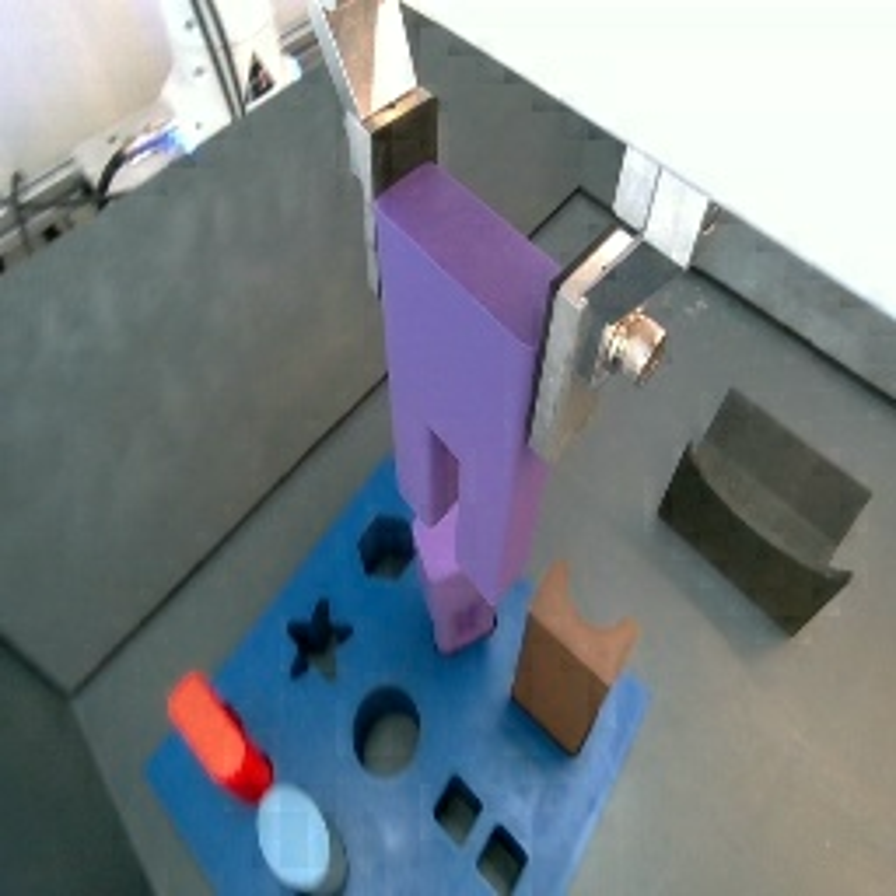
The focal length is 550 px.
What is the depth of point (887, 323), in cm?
50.3
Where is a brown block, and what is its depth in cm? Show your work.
Location: (568, 663)
Edges: (526, 637), (614, 681)
Size in pixels = √((614 − 526)² + (681 − 637)²) = 98 px
True size ≈ 4.8 cm
Depth = focal length × true size ÷ size in pixels = 550 × 4.8 ÷ 98 = 26.9 cm
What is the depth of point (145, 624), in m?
0.433
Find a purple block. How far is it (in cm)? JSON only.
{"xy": [463, 295], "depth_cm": 13.2}
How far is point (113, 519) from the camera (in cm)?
41.8
